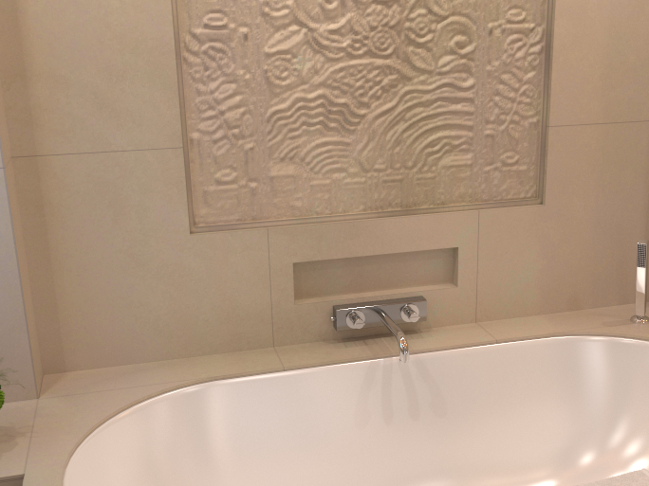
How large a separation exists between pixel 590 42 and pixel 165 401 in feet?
5.18

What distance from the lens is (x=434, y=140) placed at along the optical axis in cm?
244

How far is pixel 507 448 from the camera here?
7.98 ft

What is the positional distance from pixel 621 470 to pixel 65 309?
1.64m

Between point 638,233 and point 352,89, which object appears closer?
point 352,89

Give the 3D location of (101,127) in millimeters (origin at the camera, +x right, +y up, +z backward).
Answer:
(-571, 295, -2199)

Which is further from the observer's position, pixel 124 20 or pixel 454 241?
pixel 454 241

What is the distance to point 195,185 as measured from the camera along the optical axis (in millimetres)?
2321

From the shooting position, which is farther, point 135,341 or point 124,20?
point 135,341

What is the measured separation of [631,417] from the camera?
2446mm

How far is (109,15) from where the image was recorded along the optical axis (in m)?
2.14

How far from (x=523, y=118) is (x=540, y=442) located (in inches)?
38.1

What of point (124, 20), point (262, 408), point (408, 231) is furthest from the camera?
point (408, 231)

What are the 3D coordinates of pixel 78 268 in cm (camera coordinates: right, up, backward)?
(-65, -7, -228)

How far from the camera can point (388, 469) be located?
2346 mm

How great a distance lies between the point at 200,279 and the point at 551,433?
1.13 meters

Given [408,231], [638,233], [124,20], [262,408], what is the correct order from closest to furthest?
[124,20] < [262,408] < [408,231] < [638,233]

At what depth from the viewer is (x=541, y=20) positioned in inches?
95.6

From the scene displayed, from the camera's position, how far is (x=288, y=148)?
235 cm

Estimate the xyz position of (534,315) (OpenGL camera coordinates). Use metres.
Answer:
(0.67, -0.23, -2.64)

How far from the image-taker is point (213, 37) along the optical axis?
2231mm

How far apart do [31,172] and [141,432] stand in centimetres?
72

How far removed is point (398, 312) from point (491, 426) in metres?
0.43
